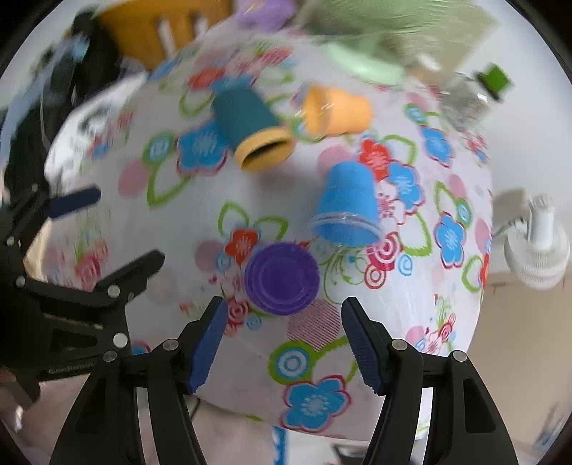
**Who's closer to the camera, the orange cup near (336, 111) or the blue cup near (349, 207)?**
The blue cup

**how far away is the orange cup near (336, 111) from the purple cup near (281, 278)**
Roughly 19.0 cm

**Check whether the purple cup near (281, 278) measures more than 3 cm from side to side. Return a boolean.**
True

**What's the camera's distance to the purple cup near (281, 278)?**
Roughly 15.7 cm

